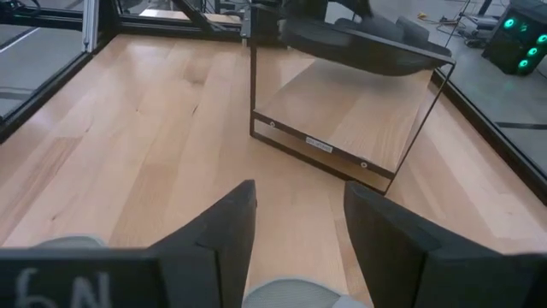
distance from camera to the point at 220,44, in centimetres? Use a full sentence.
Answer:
The scene depth at the point at 220,44 is 64.5 cm.
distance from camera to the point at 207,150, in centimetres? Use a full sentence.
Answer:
The scene depth at the point at 207,150 is 38.6 cm.
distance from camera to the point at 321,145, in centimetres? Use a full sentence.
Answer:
The scene depth at the point at 321,145 is 34.6 cm.
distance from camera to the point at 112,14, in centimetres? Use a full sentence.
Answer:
The scene depth at the point at 112,14 is 62.5 cm.
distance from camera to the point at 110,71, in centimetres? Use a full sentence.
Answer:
The scene depth at the point at 110,71 is 52.1 cm.
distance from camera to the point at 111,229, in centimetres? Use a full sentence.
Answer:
The scene depth at the point at 111,229 is 28.6 cm.
